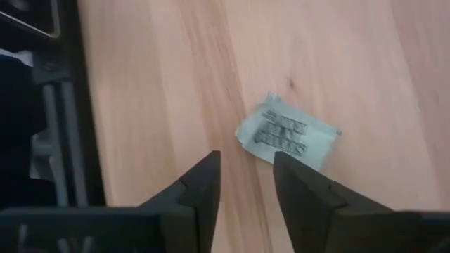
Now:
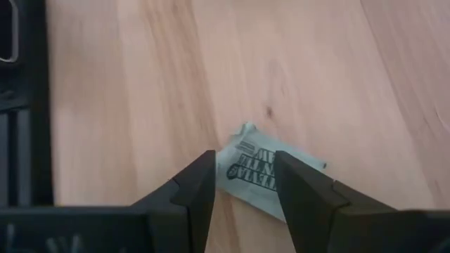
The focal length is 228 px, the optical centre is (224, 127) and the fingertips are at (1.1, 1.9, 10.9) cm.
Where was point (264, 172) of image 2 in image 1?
[285, 138]
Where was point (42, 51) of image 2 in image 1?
[76, 26]
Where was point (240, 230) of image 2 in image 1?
[263, 189]
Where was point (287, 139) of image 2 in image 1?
[307, 108]
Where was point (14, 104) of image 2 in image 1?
[57, 76]
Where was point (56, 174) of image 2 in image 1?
[101, 141]
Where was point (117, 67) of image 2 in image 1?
[148, 40]
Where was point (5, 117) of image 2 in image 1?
[50, 88]
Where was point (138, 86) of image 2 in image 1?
[169, 59]
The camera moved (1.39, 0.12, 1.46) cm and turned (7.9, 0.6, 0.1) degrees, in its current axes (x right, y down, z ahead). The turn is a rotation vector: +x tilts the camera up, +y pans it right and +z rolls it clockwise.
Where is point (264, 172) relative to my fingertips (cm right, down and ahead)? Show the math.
Match in image 1: (285, 138)
Lens distortion: small
Corrected for the turn = (285, 138) rotated by (-7.9, -0.6, -0.1) degrees = (283, 170)
Shift in x = 283 - 264 = 19 px
Pixels from centre = 283 - 224 = 59 px
Depth = (focal length · move right - pixels from centre · move ahead) / shift = (228 · 1.39 - 59 · 1.46) / 19 = (316.92 - 86.14) / 19 = 230.78 / 19 = 12.1 cm
Right of the camera = (x - centre x) · depth / focal length = (264 - 224) · 12.1 / 228 = 2.1 cm
Down from the camera = (y - centre y) · depth / focal length = (172 - 127) · 12.1 / 228 = 2.4 cm
Offset = (right, down, depth) - fingertips = (2.1, 2.4, 12.1) - (1.1, 1.9, 10.9) = (1.0, 0.5, 1.2) cm
Between the fingers? maybe
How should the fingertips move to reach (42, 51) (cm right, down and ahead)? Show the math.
Match in image 1: (76, 26)
Lens distortion: small
Corrected for the turn = (76, 26) rotated by (-7.9, -0.6, -0.1) degrees = (80, 61)
Shift in x = 80 - 42 = 38 px
Pixels from centre = 80 - 224 = -144 px
Depth = (focal length · move right - pixels from centre · move ahead) / shift = (228 · 1.39 - (-144) · 1.46) / 38 = (316.92 - (-210.24)) / 38 = 527.16 / 38 = 13.9 cm
Right of the camera ≈ -11.3 cm
Down from the camera ≈ -4.7 cm
Offset = (right, down, depth) - fingertips = (-11.3, -4.7, 13.9) - (1.1, 1.9, 10.9) = (-12.4, -6.6, 3.0) cm
Between the fingers? no
